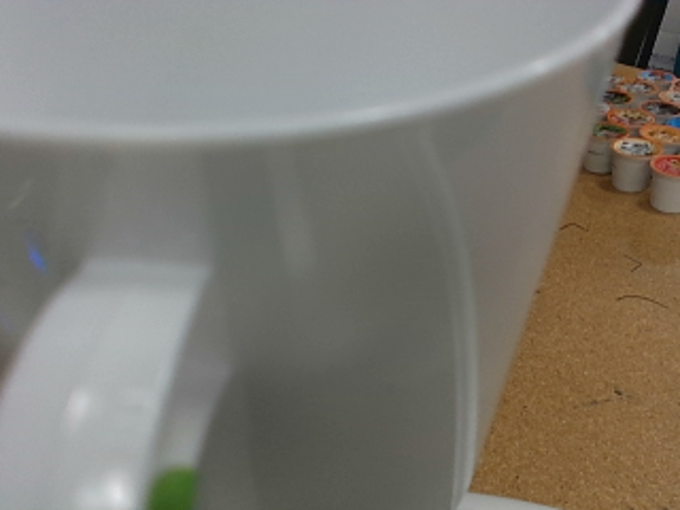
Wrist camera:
Prompt: In this photo, does the surface at column 581, row 432 lie less than 90cm from the point the shot was taken from?
a. No b. Yes
Response: b

Prompt: What is the distance between the camera and the surface at column 513, row 485?
a. 39.6cm b. 21.5cm c. 73.0cm d. 11.7cm
Response: a

Prompt: how far is it the surface at column 549, row 300 to the surface at column 596, row 436
a. 6.8cm b. 14.3cm
Response: b

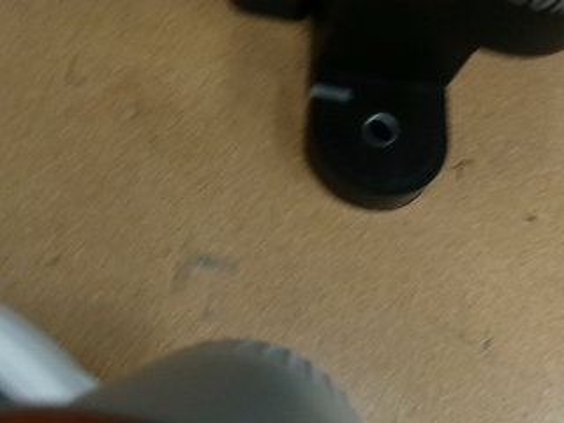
Prompt: In this photo, does the surface at column 224, row 180 lie less than 30cm from the point the shot was taken from?
a. No b. Yes
Response: a

Prompt: What is the distance between the camera and the surface at column 411, row 89?
a. 46.0cm b. 283.4cm c. 84.3cm d. 154.5cm
Response: a

Prompt: how far is it the surface at column 411, row 89 to the surface at column 258, row 282
a. 21.0cm b. 42.4cm
Response: a

